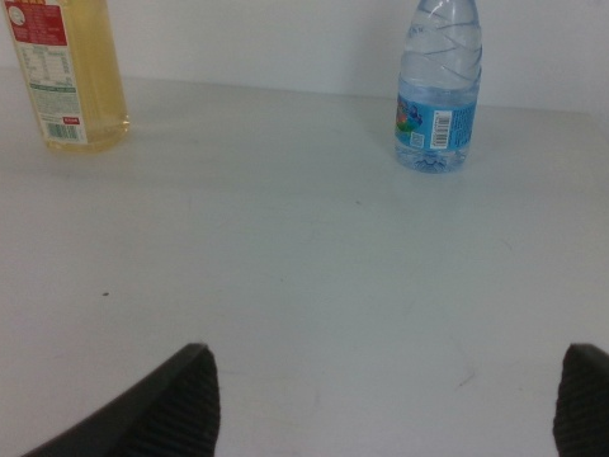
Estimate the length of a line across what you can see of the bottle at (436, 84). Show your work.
Real size ≈ 6.3 cm
Opposite edges: (398, 82), (478, 88)
Size in the image = √((478 − 398)² + (88 − 82)²) = 80 px
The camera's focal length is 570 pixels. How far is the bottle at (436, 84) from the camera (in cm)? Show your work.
Depth = focal length × real size / size in the image = 570 × 6.3 / 80 = 44.9 cm
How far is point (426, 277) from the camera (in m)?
0.36
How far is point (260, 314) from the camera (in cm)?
32.5
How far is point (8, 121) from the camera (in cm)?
52.7
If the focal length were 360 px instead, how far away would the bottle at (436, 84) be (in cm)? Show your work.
Depth = focal length × real size / size in the image = 360 × 6.3 / 80 = 28.4 cm
